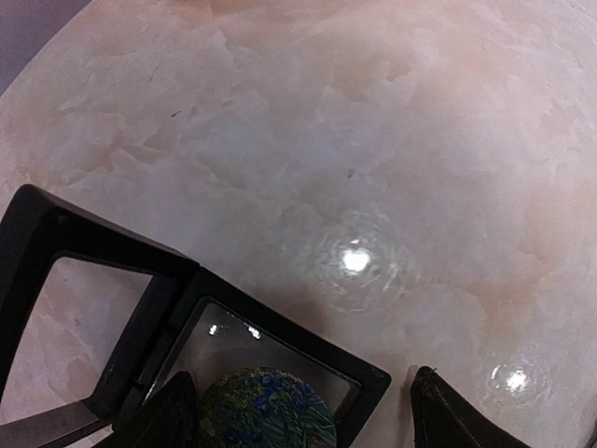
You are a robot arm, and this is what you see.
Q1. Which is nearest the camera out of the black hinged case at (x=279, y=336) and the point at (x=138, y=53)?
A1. The black hinged case at (x=279, y=336).

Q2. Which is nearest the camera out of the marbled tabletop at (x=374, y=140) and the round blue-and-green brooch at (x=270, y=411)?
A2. The round blue-and-green brooch.

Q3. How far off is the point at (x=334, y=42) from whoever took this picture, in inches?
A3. 5.1 in.

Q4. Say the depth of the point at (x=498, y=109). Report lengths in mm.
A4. 118 mm.

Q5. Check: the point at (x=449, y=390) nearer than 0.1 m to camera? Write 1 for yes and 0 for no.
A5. 1

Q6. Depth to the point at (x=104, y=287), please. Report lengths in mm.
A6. 109 mm.

